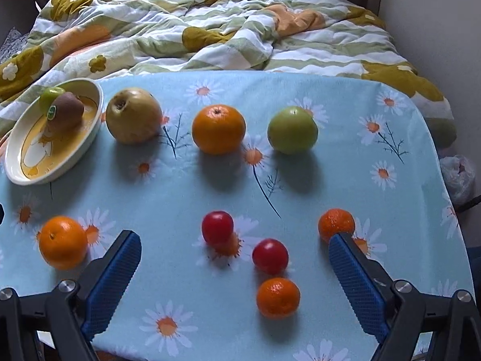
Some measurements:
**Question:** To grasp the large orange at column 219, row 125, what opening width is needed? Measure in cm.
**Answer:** 5.8 cm

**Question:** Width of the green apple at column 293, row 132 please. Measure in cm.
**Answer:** 5.3 cm

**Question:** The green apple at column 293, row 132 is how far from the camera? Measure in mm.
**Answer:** 247 mm

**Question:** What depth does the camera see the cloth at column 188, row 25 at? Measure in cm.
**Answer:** 71.9 cm

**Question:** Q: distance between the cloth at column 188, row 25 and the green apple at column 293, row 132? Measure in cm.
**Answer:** 67.6 cm

